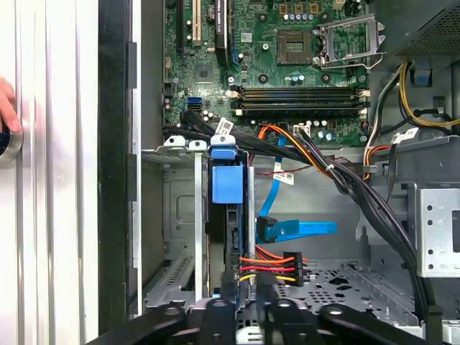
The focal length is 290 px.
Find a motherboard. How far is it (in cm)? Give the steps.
Position in the image: (241, 57)
Endpoints: (164, 72), (366, 72)
Size in the image = 366 - 164 = 202 px
True size ≈ 24.4 cm
Distance from the camera = focal length × true size / size in the image = 290 × 24.4 / 202 = 35.0 cm
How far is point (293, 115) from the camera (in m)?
0.330
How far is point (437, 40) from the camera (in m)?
0.277
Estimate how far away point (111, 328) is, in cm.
18.4
